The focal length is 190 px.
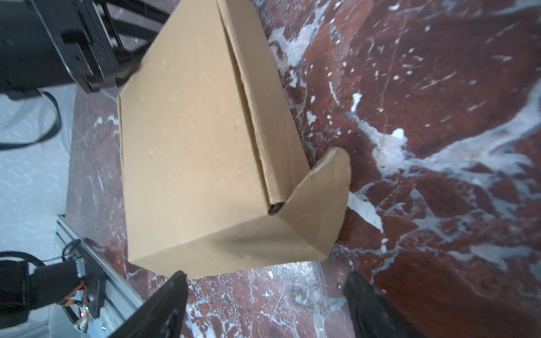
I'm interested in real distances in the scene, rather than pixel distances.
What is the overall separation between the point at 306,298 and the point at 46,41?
25.1cm

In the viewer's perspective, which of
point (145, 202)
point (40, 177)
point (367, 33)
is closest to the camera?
point (367, 33)

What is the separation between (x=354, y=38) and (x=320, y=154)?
0.069 metres

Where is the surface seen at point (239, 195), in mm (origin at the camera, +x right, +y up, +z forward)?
(-15, -12, 94)

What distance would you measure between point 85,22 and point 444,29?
22.7cm

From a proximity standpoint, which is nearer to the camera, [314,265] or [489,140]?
[489,140]

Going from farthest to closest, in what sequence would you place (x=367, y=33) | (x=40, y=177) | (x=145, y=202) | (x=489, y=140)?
(x=40, y=177) > (x=145, y=202) > (x=367, y=33) > (x=489, y=140)

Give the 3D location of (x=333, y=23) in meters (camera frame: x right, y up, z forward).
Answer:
(0.041, 0.089, 0.128)

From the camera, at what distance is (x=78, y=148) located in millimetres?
454

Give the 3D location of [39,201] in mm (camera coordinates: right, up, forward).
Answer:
(-641, -84, 506)

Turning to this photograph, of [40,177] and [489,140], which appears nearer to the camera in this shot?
[489,140]

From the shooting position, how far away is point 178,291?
84 mm

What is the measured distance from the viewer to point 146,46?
17.1 cm

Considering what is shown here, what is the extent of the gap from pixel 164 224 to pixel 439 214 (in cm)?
16.0

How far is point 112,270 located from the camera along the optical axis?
30.2 centimetres

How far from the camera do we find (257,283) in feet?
0.484

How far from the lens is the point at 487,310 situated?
0.276 ft

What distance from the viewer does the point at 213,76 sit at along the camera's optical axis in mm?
111

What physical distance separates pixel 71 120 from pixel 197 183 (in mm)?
709

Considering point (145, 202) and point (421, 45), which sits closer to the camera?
point (421, 45)

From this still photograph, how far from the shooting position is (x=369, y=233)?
10.9cm

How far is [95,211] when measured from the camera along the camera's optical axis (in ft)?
1.188

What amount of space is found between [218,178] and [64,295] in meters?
0.435
